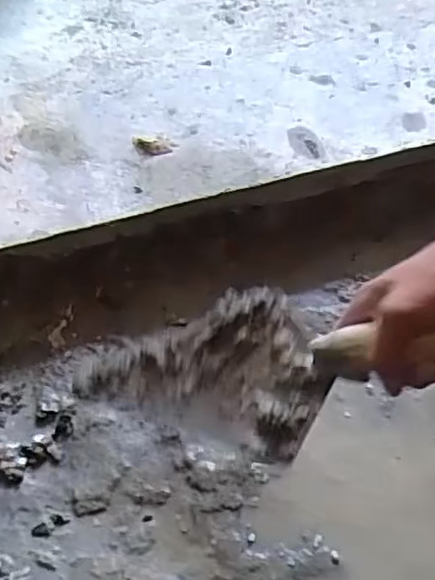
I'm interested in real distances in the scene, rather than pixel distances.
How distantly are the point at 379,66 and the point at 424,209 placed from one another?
17.6 cm

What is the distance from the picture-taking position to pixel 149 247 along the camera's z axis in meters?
0.649

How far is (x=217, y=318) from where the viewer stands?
1.799ft

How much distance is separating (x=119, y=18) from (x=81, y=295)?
1.290 ft

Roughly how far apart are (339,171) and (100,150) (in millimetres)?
248

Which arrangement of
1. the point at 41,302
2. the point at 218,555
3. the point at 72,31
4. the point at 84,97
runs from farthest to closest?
the point at 72,31 > the point at 84,97 > the point at 41,302 > the point at 218,555

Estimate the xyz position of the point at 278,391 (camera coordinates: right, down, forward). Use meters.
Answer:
(0.046, 0.077, 0.516)

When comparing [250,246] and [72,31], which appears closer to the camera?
[250,246]

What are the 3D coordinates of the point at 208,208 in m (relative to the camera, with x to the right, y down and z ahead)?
(-0.009, -0.081, 0.641)

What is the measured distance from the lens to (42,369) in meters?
0.616

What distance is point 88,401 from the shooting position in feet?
1.945

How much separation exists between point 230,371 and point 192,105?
325 mm

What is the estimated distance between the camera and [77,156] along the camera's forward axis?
2.190ft

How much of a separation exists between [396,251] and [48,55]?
472 mm

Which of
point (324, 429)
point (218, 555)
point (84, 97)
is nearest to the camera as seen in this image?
point (218, 555)

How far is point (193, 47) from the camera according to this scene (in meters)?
0.775

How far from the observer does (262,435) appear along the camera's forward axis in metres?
0.504

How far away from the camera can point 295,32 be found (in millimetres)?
787

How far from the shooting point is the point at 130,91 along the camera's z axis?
728 mm

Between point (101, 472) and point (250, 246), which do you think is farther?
point (250, 246)

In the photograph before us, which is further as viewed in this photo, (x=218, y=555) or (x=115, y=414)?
(x=115, y=414)

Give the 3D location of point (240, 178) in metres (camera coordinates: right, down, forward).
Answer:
(0.023, -0.111, 0.645)

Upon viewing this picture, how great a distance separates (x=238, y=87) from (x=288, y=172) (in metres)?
0.139
